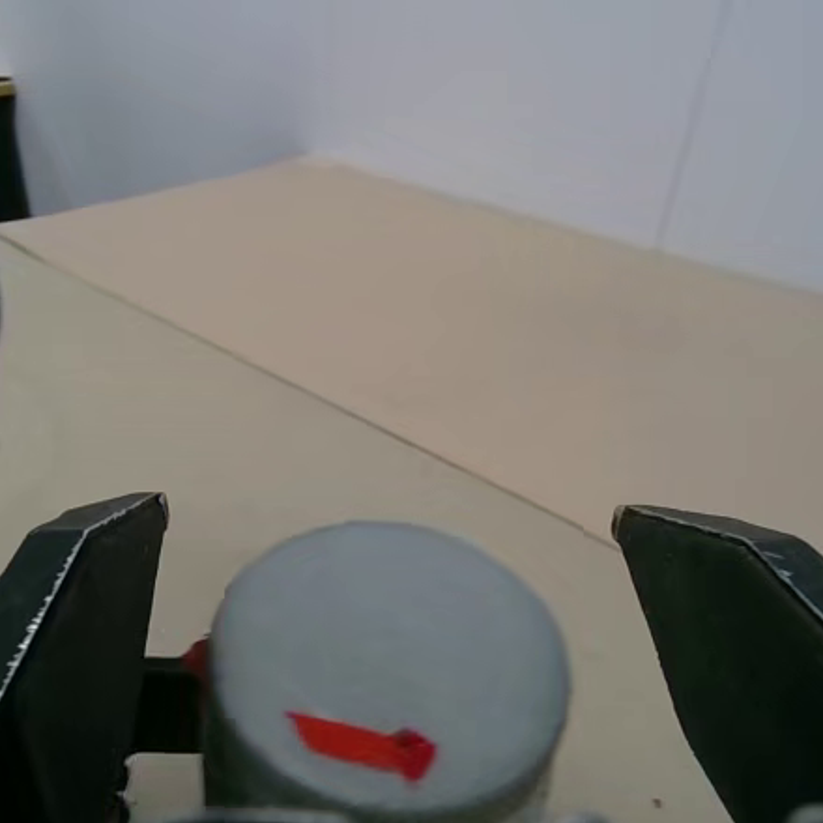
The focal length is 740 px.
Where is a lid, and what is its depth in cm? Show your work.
Location: (384, 702)
Opposite edges: (208, 638), (559, 737)
Apparent size = sqrt((559 - 208)^2 + (737 - 638)^2) = 365 px
Physical size: about 4.5 cm
Distance from the camera = focal length * physical size / apparent size = 740 * 4.5 / 365 = 9.1 cm
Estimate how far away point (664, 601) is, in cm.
9.0
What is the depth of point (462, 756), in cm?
8.5
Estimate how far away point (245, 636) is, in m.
0.09
